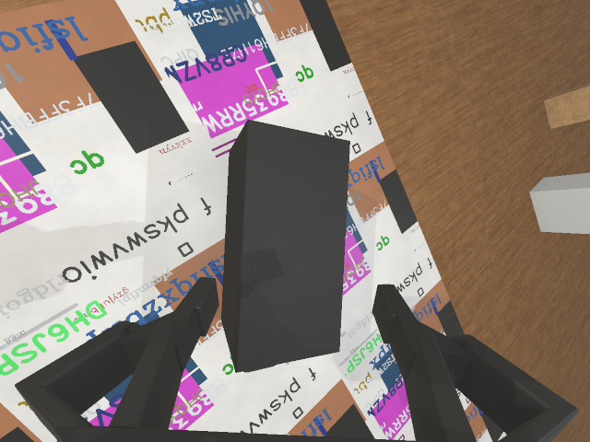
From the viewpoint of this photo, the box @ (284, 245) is 152 mm away.
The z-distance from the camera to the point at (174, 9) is 195 mm.
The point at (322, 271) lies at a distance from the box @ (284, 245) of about 33 mm.
